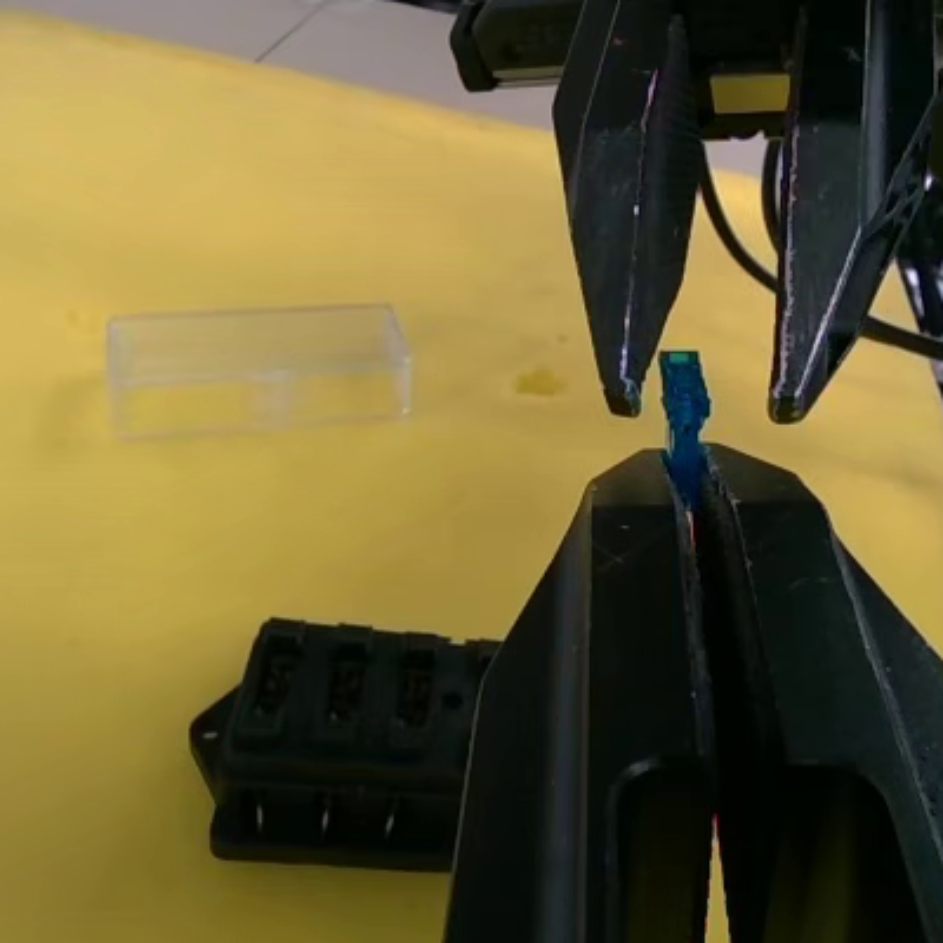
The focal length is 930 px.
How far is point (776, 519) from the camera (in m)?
0.076
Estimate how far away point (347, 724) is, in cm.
19.1
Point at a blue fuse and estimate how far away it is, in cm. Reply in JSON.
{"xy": [682, 401], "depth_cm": 8.9}
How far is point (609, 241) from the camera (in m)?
0.107
